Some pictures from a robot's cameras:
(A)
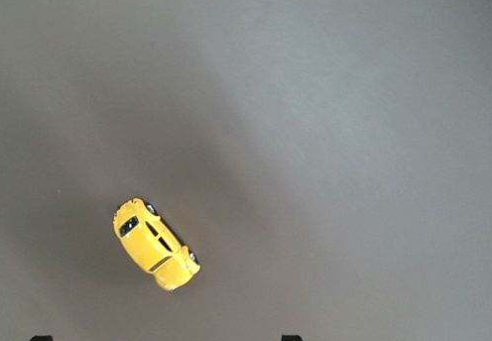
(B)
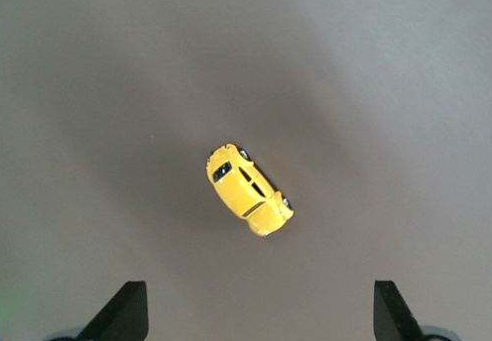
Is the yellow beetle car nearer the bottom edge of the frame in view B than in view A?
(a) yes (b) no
b
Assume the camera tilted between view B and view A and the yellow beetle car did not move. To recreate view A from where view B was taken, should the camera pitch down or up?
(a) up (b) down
a
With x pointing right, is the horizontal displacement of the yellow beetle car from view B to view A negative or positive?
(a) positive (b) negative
b
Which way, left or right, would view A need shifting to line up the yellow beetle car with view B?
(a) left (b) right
b
